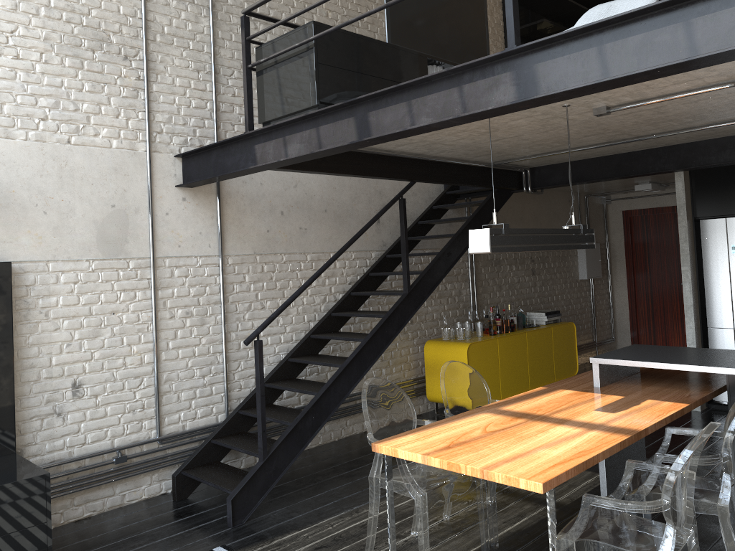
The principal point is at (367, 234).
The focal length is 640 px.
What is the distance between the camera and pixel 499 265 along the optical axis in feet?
25.7

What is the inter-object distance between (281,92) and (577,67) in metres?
2.03

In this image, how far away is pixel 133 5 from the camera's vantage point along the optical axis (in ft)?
15.4

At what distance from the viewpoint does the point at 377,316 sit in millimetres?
5155

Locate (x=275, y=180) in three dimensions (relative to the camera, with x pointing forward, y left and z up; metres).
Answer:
(5.51, 0.79, 0.47)

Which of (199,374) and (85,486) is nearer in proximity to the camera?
(85,486)

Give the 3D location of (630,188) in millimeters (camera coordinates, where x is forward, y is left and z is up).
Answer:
(9017, -3734, 652)

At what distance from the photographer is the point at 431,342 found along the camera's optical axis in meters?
6.54

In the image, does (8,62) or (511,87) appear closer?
(511,87)

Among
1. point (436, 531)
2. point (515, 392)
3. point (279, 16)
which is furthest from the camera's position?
point (515, 392)

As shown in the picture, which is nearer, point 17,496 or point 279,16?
point 17,496

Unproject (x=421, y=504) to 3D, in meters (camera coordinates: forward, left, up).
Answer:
(3.07, -0.26, -1.30)

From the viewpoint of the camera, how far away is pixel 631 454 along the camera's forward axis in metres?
4.34

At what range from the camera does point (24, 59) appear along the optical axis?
4159 millimetres

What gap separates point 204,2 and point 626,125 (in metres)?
3.39

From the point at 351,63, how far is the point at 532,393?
238 centimetres

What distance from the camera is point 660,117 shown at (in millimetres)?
4222

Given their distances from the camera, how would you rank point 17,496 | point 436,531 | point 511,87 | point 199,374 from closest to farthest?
point 511,87
point 17,496
point 436,531
point 199,374

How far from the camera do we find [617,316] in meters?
9.92

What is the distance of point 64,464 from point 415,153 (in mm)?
3364

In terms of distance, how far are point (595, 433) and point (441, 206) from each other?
12.2 ft

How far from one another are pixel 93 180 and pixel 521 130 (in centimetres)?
300

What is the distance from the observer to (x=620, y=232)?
9.89m
